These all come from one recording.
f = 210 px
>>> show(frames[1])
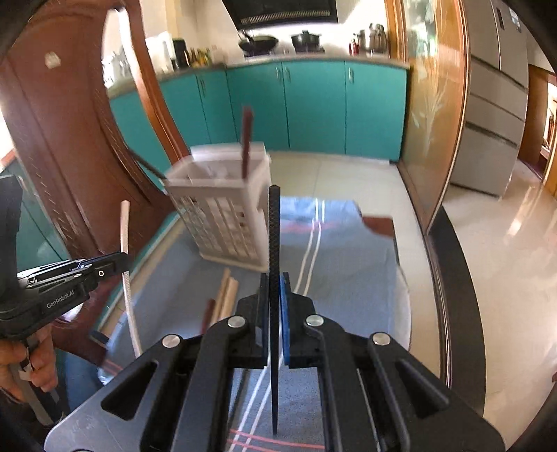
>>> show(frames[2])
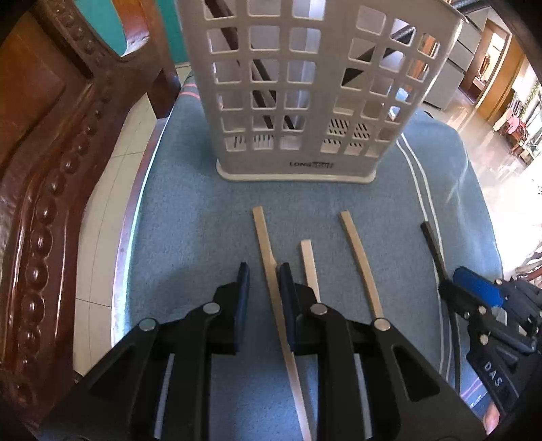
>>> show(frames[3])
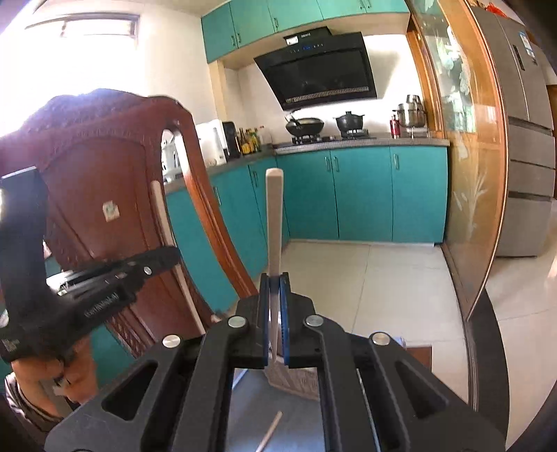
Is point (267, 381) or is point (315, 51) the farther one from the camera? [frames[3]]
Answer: Point (315, 51), it's more distant.
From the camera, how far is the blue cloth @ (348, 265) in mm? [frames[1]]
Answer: Looks like 298 mm.
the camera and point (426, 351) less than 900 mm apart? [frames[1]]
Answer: Yes.
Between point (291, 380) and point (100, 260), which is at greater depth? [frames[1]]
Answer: Point (291, 380).
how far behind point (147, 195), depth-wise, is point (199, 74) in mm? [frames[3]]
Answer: It's 1189 mm deeper.
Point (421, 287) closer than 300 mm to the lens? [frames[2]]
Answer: Yes.
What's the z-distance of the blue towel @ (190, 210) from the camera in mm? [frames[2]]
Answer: Somewhere near 153 mm.
